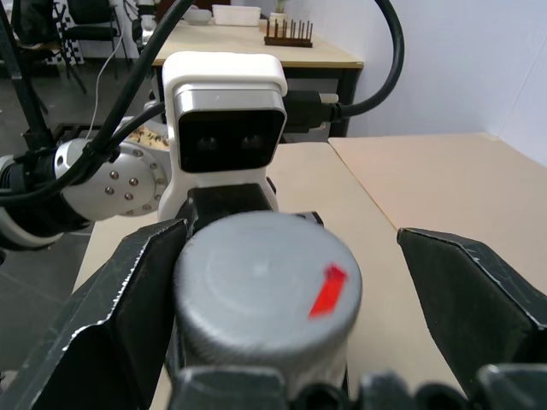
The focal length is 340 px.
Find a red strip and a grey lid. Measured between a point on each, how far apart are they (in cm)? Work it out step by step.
Red strip: at (335, 277), depth ≈ 8.5 cm
Grey lid: at (249, 272), depth ≈ 8.3 cm
Gap across the image ≈ 2.1 cm
Depth gap = 8.5 - 8.3 = 0.2 cm
Total distance = sqrt(gap across the image^2 + depth gap^2) = sqrt(2.1^2 + 0.2^2) = 2.1 cm
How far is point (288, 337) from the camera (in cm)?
7.0
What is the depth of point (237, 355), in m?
0.07
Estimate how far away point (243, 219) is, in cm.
10.2
